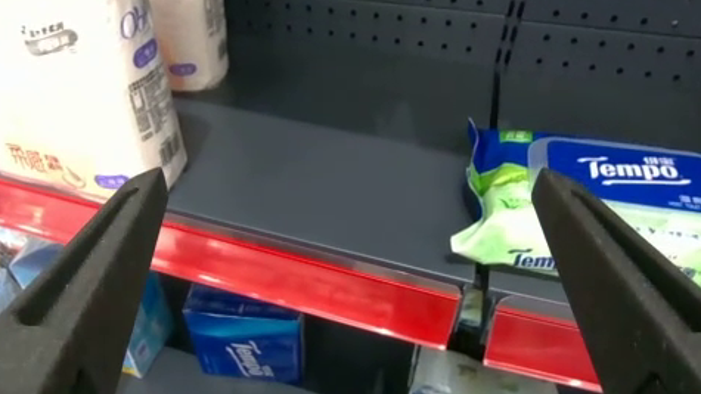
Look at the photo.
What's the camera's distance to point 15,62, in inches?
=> 10.2 in
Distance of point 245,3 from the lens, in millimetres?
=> 542 mm
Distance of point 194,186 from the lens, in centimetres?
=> 35.7 cm
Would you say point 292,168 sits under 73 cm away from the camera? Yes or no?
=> Yes
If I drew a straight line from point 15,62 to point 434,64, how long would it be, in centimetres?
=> 38.7 cm
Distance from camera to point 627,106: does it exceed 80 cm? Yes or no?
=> No
